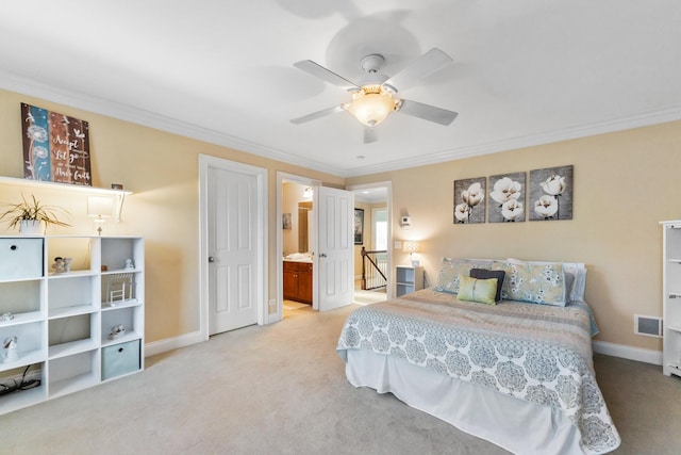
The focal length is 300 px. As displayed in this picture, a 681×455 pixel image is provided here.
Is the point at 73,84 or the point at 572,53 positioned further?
the point at 73,84

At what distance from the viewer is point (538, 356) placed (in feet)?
5.82

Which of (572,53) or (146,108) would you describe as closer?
(572,53)

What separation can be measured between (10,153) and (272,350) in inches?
112

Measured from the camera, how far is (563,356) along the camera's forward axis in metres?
1.71

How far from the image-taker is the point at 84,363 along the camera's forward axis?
2.69 m

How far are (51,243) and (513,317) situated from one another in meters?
3.92

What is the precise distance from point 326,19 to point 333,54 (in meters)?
0.32

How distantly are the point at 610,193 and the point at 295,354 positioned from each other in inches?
149

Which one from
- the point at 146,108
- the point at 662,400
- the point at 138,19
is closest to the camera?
the point at 138,19

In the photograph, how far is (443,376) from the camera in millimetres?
2127

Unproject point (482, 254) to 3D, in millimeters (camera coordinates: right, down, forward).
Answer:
(1912, 358, 4043)

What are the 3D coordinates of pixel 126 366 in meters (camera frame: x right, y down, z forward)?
(-1.93, 1.25, 2.71)

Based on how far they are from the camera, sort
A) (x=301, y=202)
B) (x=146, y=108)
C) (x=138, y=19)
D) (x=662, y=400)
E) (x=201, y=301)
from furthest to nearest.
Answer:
(x=301, y=202), (x=201, y=301), (x=146, y=108), (x=662, y=400), (x=138, y=19)

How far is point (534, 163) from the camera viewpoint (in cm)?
368

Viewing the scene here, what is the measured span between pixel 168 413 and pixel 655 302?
4.49m

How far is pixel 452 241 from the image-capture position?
432cm

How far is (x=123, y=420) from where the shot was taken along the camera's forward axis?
205 cm

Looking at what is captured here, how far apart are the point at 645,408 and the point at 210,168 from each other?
15.1 ft

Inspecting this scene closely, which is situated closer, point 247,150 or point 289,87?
point 289,87

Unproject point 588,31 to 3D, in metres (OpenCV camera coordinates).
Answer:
(1.48, -1.17, 1.79)

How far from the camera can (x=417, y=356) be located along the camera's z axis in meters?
2.21

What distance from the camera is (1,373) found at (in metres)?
2.36
